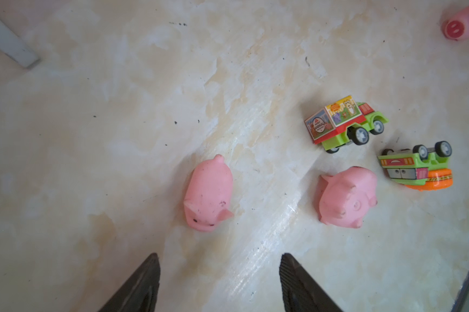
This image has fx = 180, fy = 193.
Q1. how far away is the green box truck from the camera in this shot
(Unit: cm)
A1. 13.9 cm

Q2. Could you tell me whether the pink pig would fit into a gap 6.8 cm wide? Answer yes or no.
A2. Yes

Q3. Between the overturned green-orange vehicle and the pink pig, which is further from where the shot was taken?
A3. The overturned green-orange vehicle

